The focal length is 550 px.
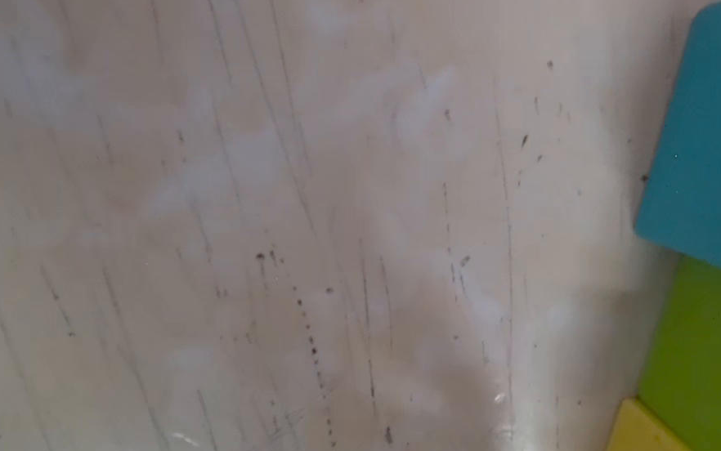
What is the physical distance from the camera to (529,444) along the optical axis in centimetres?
10.1

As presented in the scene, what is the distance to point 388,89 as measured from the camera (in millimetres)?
92

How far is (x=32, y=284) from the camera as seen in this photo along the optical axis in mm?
95

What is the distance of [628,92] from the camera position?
0.092 meters

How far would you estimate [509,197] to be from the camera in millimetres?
94

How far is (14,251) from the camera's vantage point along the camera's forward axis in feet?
0.308

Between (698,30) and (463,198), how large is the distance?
50mm

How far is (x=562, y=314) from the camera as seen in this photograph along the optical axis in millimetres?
98

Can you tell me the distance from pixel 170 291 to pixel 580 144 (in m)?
0.073

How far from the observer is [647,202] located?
0.093 metres

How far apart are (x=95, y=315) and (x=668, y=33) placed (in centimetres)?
10.6

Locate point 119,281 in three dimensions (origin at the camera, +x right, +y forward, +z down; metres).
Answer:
(-0.036, 0.095, 0.008)

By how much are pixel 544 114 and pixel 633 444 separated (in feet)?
0.196

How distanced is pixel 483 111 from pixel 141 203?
5.6 centimetres

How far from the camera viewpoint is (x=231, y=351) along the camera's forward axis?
0.097 metres

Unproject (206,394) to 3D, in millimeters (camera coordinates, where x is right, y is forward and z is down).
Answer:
(-24, 98, 27)

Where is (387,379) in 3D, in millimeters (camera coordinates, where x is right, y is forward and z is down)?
(6, 98, 26)

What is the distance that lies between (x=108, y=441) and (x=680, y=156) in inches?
4.14
